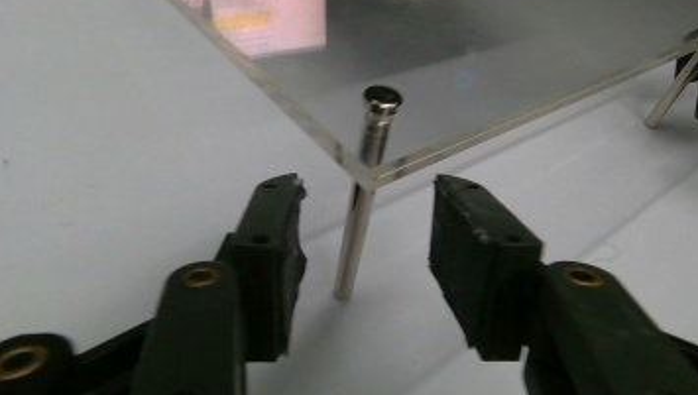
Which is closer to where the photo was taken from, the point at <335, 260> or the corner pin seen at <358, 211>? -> The corner pin seen at <358, 211>
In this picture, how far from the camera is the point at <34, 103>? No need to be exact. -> About 6 in
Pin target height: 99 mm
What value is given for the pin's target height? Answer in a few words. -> 99 mm
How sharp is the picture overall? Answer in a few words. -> Slightly soft and grainy
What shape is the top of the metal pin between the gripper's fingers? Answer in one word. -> Round
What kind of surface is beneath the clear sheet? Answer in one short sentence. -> It is a plain, whitish flat surface.
